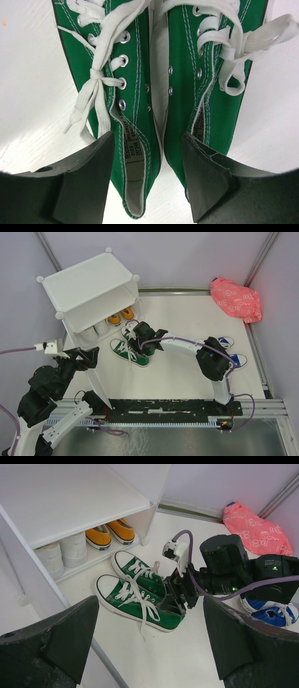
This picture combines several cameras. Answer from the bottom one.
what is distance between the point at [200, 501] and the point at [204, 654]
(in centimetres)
71.3 centimeters
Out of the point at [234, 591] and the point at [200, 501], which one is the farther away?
The point at [200, 501]
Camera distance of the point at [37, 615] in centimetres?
42.2 centimeters
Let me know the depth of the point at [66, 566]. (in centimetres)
49.8 centimeters
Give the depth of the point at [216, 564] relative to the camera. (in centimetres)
33.5 centimeters
